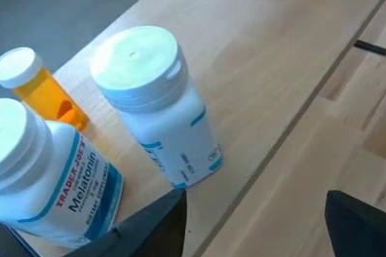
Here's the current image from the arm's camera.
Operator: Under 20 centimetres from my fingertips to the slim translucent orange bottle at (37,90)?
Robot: Yes
